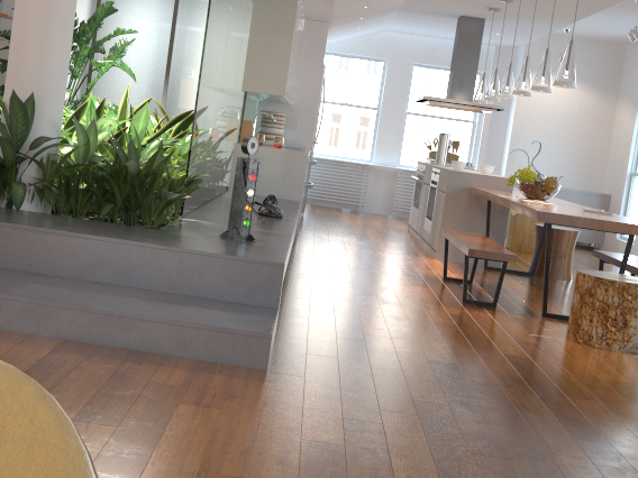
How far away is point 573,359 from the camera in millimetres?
5356

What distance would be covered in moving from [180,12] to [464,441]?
6.83m

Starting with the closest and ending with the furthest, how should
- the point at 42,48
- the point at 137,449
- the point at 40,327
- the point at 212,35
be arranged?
1. the point at 137,449
2. the point at 40,327
3. the point at 42,48
4. the point at 212,35

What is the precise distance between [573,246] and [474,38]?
3.21 metres

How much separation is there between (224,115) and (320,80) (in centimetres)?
380

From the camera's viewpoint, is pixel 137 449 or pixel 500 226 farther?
pixel 500 226

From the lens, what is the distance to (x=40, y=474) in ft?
3.01

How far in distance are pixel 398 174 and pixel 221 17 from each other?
7655mm

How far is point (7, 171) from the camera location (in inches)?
206

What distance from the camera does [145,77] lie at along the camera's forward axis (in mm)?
9516

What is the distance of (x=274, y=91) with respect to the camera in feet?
29.1

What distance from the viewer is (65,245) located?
4.66 metres

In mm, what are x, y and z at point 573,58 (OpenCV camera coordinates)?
(1719, -1224, 6829)

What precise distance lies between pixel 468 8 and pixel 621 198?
3580 millimetres

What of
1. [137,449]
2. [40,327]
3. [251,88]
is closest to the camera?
[137,449]

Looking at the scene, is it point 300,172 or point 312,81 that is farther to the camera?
point 312,81

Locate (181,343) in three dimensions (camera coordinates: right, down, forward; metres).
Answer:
(-0.57, 0.43, 4.10)

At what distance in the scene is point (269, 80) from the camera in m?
8.86

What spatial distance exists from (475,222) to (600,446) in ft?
18.2

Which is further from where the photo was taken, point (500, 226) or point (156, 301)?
point (500, 226)

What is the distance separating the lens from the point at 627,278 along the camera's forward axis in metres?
5.94

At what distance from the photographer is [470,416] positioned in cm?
388

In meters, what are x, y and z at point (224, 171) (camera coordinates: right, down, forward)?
(-0.81, -0.58, 8.39)
